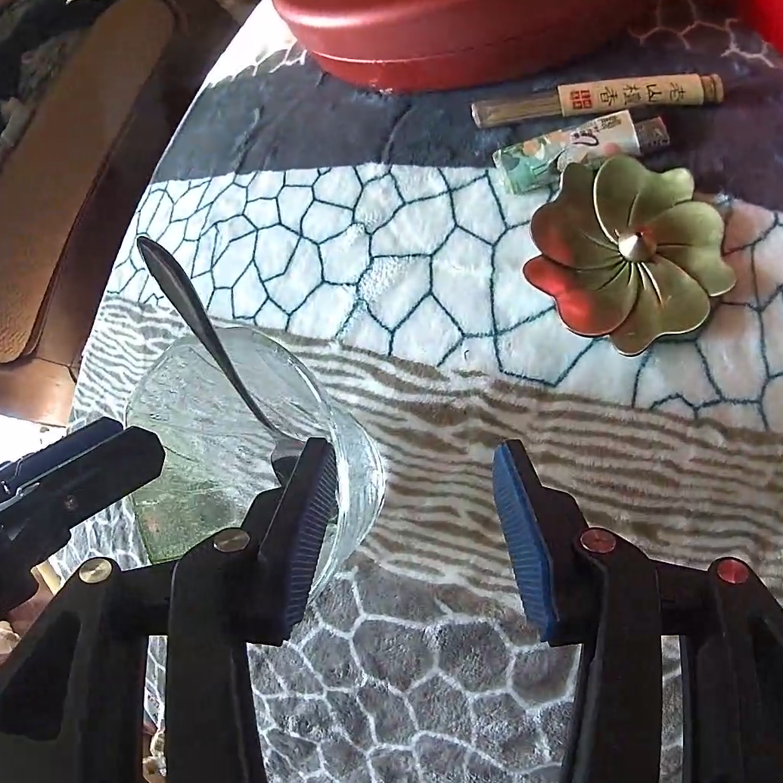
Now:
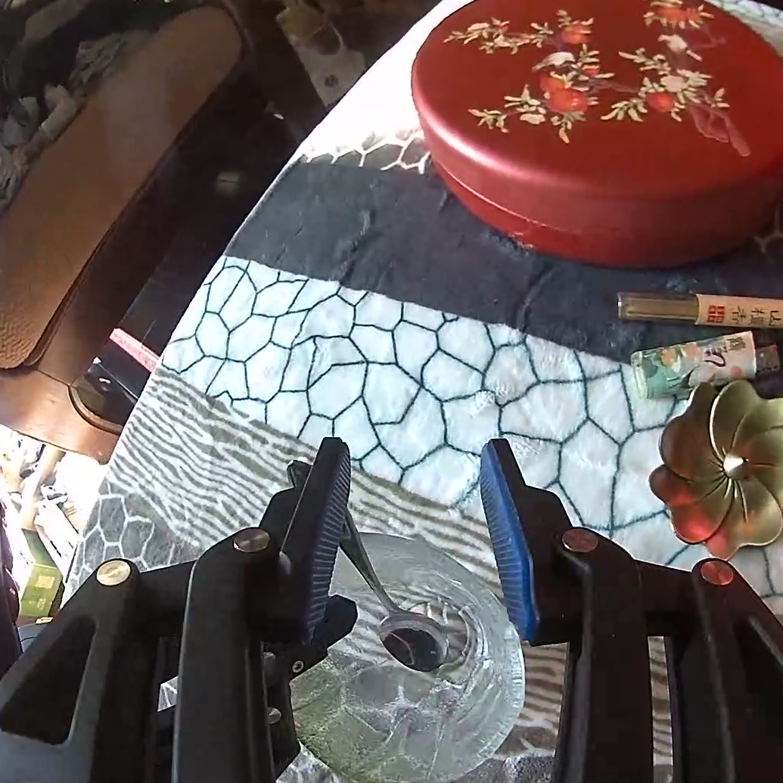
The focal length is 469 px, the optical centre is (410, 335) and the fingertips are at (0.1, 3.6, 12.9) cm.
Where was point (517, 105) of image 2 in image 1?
out of view
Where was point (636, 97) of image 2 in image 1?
out of view
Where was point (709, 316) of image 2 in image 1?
[574, 102]
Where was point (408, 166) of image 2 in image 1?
[291, 62]
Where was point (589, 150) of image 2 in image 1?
out of view
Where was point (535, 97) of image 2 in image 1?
out of view
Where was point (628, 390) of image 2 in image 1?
[496, 191]
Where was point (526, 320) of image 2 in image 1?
[390, 153]
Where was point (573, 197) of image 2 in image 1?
[402, 25]
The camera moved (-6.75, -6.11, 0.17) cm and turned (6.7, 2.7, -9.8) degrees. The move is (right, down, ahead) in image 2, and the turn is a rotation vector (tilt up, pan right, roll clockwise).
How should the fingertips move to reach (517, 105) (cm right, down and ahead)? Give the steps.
In image 1: out of view, so can't triangulate
Depth by eye ≈ 22.3 cm
Right of the camera ≈ 5.6 cm
Down from the camera ≈ -12.2 cm
From the fingertips = (right, down, depth) - fingertips = (5.6, -12.2, 22.3) - (0.1, 3.6, 12.9) = (5.5, -15.8, 9.4) cm
Is that point where the fingertips would close? no
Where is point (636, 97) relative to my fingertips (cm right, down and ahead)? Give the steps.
In image 1: out of view, so can't triangulate
Depth by eye ≈ 20.5 cm
Right of the camera ≈ 12.0 cm
Down from the camera ≈ -12.7 cm
From the fingertips = (right, down, depth) - fingertips = (12.0, -12.7, 20.5) - (0.1, 3.6, 12.9) = (11.9, -16.3, 7.6) cm
Is that point where the fingertips would close? no
